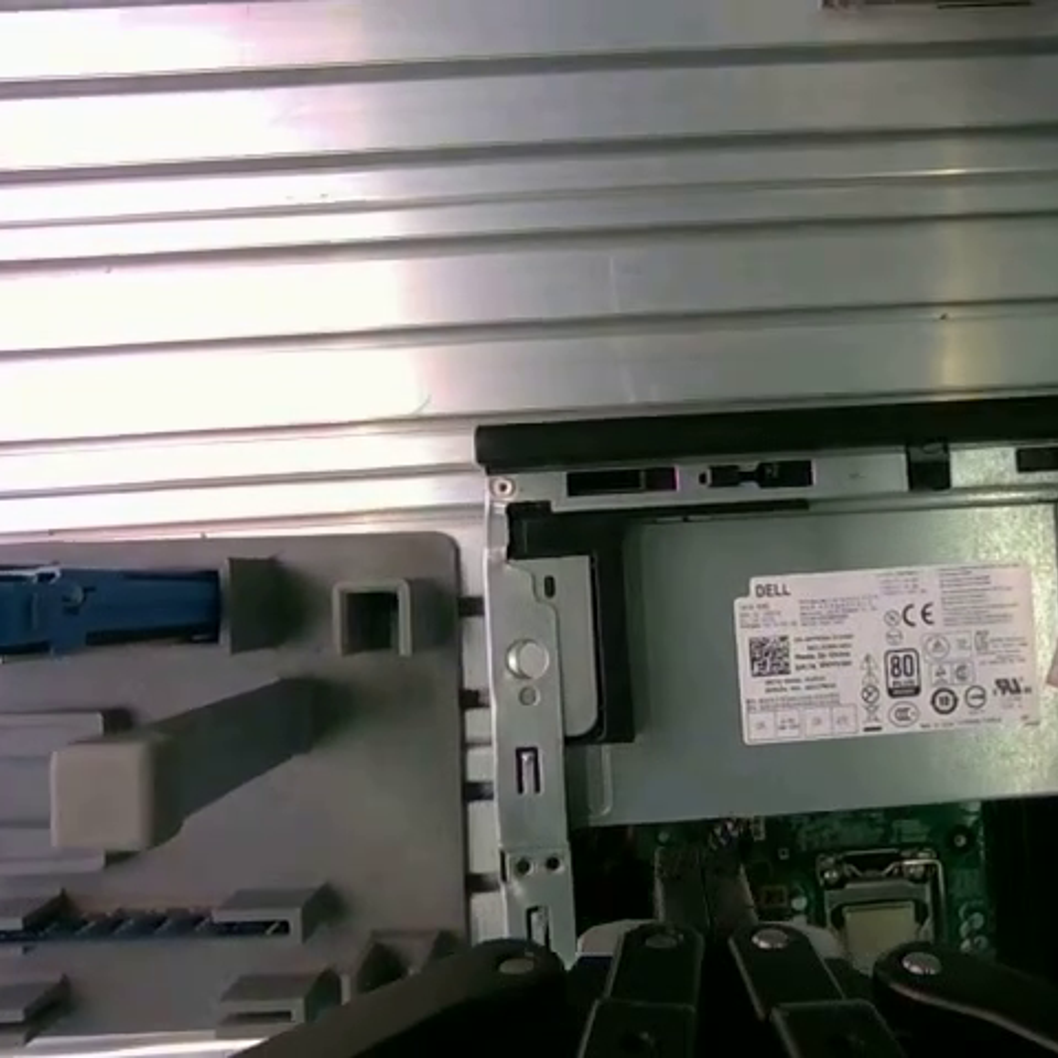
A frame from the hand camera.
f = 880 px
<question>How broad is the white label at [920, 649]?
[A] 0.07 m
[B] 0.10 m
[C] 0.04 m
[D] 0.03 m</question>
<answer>[C] 0.04 m</answer>
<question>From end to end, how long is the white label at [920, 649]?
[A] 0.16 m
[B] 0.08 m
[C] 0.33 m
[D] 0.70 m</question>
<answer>[B] 0.08 m</answer>
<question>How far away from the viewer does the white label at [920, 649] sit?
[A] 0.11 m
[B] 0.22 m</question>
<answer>[B] 0.22 m</answer>
